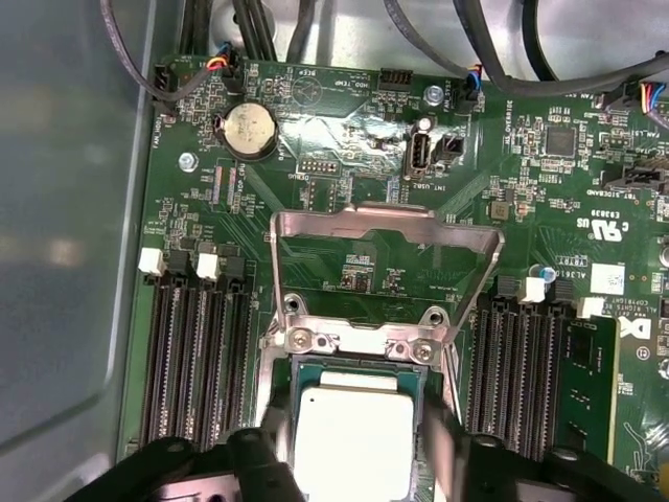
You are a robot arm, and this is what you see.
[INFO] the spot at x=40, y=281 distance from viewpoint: 5in.
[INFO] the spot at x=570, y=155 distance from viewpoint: 6in.
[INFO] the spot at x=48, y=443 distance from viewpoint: 5in.
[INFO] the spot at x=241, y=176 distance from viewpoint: 6in.
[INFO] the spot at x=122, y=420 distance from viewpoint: 6in.
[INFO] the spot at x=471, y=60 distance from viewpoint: 7in.
